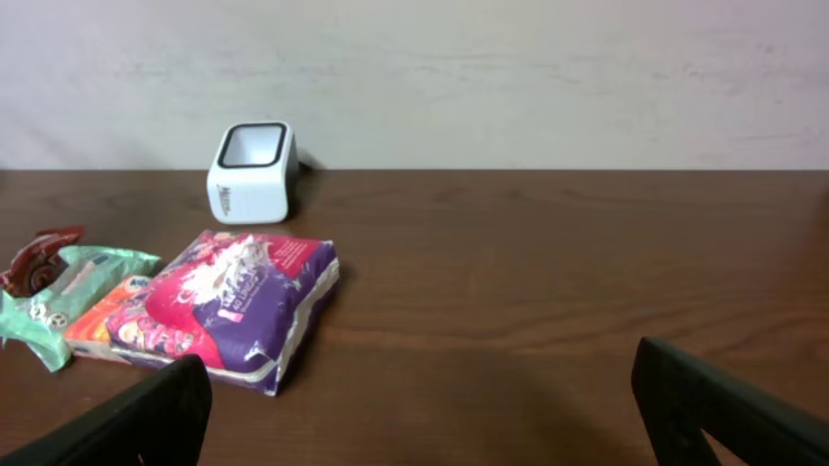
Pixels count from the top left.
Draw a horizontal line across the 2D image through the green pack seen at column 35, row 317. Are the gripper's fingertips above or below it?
below

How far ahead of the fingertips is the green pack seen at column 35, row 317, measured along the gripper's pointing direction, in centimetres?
18.0 cm

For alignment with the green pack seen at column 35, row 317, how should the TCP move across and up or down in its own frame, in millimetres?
279 mm to the left, then 115 mm down

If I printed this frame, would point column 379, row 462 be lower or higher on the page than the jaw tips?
lower

